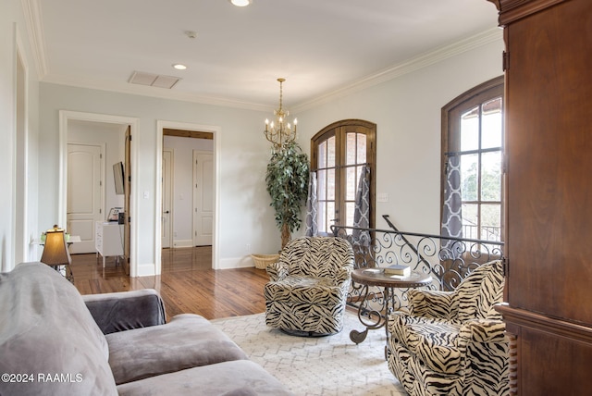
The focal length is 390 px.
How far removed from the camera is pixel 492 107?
378cm

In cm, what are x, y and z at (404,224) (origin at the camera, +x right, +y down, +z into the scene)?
(129, 31, 464)

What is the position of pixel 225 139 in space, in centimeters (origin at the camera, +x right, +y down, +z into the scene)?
(-119, -99, 658)

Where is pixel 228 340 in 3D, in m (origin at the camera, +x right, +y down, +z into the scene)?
(-0.35, 0.75, 2.04)

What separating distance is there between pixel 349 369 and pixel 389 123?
3129 millimetres

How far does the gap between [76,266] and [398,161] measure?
5.60 m

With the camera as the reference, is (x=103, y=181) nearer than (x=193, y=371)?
No

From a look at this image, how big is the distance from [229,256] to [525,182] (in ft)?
18.7

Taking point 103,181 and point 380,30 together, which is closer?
point 380,30

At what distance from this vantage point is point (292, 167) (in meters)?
6.49

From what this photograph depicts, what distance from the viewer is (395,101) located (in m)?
4.82

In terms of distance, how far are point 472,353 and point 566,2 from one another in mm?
1545

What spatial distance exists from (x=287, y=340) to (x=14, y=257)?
7.66ft

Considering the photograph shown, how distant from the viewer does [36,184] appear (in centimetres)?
488

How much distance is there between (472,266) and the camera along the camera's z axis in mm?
3863

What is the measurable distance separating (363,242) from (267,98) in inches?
113

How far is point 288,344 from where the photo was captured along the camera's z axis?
320 cm

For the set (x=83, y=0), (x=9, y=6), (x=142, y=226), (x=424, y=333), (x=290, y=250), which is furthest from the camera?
(x=142, y=226)

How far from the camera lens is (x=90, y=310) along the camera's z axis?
86.3 inches

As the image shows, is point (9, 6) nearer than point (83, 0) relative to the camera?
Yes

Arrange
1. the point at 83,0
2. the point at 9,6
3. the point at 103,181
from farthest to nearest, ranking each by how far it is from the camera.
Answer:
1. the point at 103,181
2. the point at 83,0
3. the point at 9,6

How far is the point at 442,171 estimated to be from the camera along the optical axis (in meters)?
4.20

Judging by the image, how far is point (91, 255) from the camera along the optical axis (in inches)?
314
